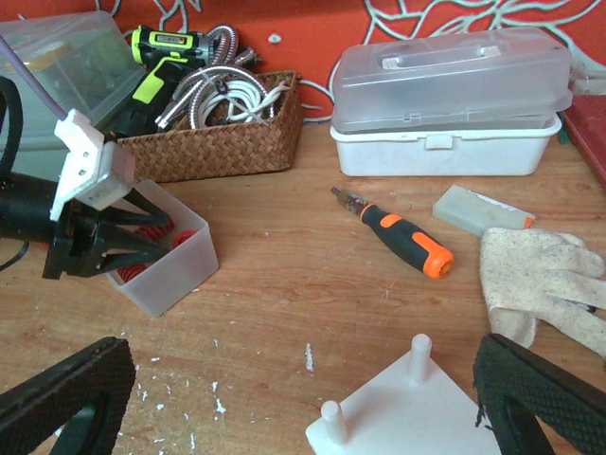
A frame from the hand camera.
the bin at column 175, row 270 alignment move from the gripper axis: Left: 135 mm; down: 141 mm
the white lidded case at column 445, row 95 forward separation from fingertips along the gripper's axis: 369 mm
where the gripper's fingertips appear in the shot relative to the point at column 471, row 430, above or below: Above
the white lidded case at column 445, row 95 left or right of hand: Right
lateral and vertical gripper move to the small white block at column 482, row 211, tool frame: Right: 199 mm; down: 99 mm
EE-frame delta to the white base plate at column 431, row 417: Right: 97 mm; down: 182 mm; forward: 113 mm
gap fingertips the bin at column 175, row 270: 315 mm
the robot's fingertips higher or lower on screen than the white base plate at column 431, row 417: Higher
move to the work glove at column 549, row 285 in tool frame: Right: 224 mm; down: 127 mm; forward: 207 mm
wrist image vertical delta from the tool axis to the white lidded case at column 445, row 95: Up: 18 mm
